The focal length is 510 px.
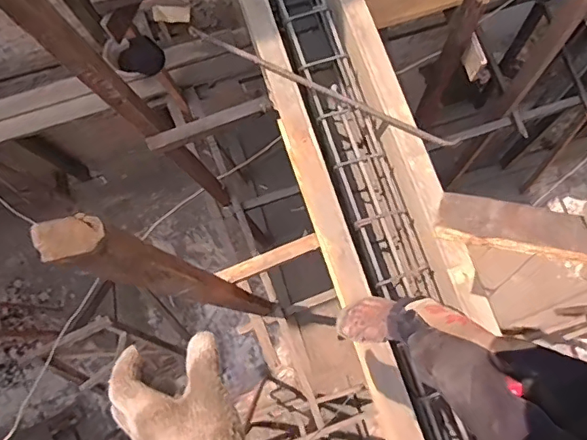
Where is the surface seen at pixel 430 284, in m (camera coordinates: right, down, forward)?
(0.393, 0.183, 1.434)

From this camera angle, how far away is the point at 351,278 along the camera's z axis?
132.2cm

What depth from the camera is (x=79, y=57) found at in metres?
1.31

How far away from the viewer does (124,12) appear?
214.6 centimetres

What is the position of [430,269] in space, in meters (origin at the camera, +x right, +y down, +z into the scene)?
(0.391, 0.140, 1.426)

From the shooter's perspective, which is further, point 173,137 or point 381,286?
point 173,137

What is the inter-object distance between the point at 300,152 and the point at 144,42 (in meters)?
1.30

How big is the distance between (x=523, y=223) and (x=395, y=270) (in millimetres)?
963

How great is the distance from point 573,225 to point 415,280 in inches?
36.27

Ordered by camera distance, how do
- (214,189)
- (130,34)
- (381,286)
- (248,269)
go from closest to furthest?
(381,286), (248,269), (130,34), (214,189)

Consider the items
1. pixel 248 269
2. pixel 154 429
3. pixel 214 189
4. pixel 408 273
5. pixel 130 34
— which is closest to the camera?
pixel 154 429

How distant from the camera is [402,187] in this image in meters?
1.47

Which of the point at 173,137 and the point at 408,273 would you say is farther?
the point at 173,137

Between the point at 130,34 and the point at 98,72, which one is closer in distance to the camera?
the point at 98,72

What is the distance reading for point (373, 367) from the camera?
49.00 inches

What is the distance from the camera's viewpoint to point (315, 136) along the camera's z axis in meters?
1.38

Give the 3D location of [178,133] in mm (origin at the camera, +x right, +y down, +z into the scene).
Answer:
(-400, -306, 1851)

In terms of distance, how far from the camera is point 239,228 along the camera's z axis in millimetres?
2965

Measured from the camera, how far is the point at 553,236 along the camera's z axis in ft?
1.89

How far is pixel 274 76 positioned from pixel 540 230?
0.99m

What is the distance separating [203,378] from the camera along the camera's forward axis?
1.425 feet

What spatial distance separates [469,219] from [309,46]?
4.382 ft

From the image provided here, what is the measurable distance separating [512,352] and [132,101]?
136.3 cm
